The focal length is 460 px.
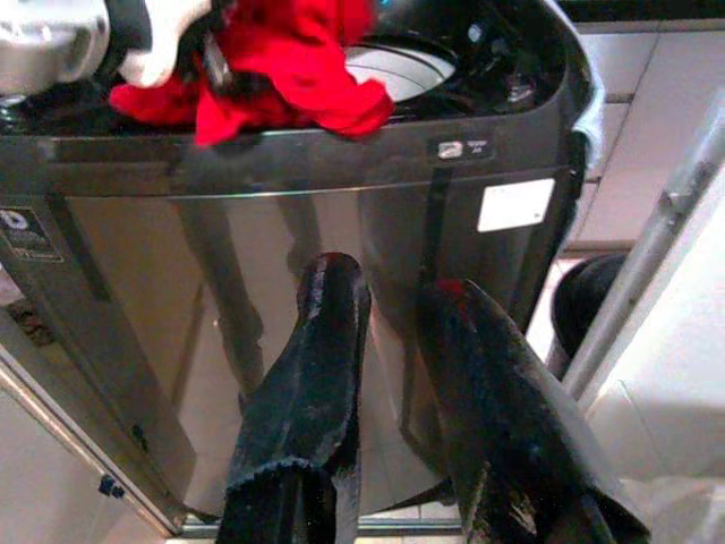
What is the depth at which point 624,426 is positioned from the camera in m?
0.48

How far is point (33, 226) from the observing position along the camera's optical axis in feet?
1.31

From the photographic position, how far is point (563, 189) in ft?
1.23

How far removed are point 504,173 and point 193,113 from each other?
0.794ft

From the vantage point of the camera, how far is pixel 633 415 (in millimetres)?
462

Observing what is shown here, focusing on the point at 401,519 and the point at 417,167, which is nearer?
the point at 417,167

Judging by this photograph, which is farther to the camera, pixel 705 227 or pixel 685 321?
pixel 685 321

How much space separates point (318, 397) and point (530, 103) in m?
0.34

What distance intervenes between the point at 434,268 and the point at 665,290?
0.18m

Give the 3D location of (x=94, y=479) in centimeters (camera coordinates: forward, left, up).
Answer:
(64.4, 37.6, -30.2)

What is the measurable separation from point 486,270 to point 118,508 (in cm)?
66.2

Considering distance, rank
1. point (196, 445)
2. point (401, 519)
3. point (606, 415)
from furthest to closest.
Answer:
point (401, 519)
point (196, 445)
point (606, 415)

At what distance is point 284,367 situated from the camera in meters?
0.07

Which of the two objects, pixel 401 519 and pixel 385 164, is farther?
pixel 401 519

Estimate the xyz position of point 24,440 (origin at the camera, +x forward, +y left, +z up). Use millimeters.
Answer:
(533, 391, -203)

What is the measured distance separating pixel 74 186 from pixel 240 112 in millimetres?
165

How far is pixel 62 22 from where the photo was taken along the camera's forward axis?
208 millimetres

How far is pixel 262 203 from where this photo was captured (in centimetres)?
36.0

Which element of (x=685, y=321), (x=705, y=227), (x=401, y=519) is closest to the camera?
(x=705, y=227)

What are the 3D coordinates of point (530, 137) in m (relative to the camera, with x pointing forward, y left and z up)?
(0.343, -0.128, 0.097)

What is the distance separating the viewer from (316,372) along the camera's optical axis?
0.06 m

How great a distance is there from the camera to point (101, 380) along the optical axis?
55.2 centimetres

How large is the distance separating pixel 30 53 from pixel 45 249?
266 mm
